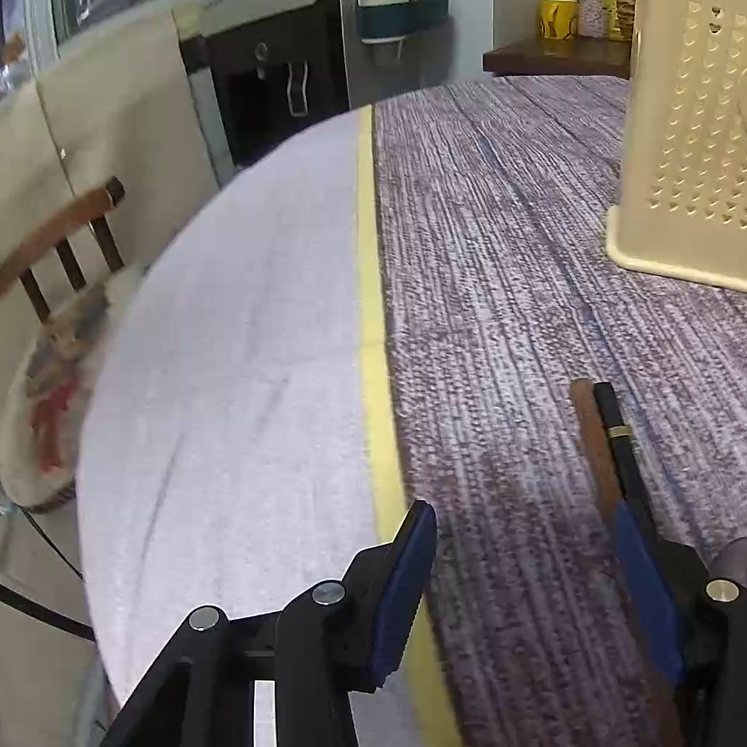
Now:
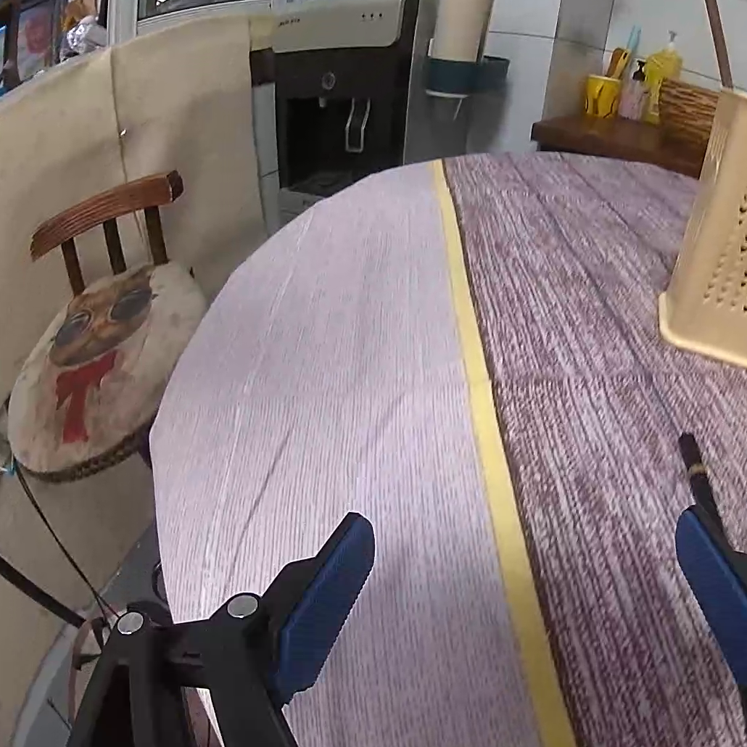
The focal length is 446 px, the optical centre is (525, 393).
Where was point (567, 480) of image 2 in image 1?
[470, 460]
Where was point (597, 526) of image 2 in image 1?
[507, 518]
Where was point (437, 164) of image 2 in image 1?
[366, 110]
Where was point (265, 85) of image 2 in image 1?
[200, 71]
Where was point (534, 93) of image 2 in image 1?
[481, 23]
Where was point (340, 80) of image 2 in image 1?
[273, 49]
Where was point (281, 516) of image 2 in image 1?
[175, 533]
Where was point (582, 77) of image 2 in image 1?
[533, 2]
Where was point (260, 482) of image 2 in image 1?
[156, 498]
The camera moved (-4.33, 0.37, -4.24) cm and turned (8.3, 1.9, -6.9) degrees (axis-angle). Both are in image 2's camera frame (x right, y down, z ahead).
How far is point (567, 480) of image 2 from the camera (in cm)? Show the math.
In image 1: (470, 460)
Lens distortion: small
Corrected for the turn = (470, 460) rotated by (-8.3, -1.9, 6.9) degrees = (441, 520)
Shift in x = 441 − 567 = -126 px
Pixels from centre = 441 − 525 = -84 px
Depth = (focal length × move right − pixels from centre × move ahead) / shift = (446 × (-4.33) − (-84) × (-4.24)) / (-126) = (-1931.18 − 356.16) / (-126) = -2287.34 / (-126) = 18.2 cm
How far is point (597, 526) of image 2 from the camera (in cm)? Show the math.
In image 1: (507, 518)
Lens distortion: small
Corrected for the turn = (507, 518) rotated by (-8.3, -1.9, 6.9) degrees = (471, 587)
Shift in x = 471 − 597 = -126 px
Pixels from centre = 471 − 525 = -54 px
Depth = (focal length × move right − pixels from centre × move ahead) / shift = (446 × (-4.33) − (-54) × (-4.24)) / (-126) = (-1931.18 − 228.96) / (-126) = -2160.14 / (-126) = 17.1 cm
